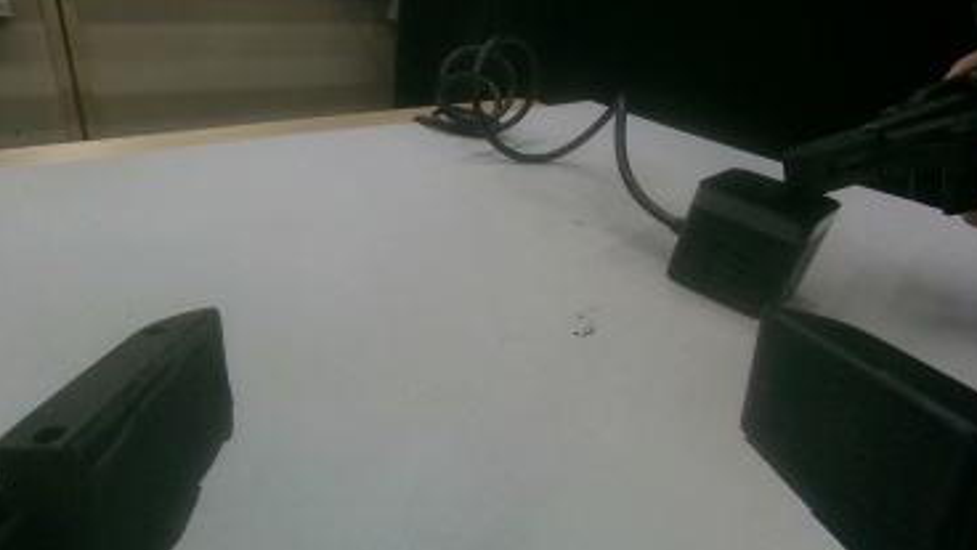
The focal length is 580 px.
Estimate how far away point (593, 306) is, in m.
0.30
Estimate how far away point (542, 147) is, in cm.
52.1
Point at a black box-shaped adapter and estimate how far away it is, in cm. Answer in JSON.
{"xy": [755, 227], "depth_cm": 28.7}
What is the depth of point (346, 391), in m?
0.22
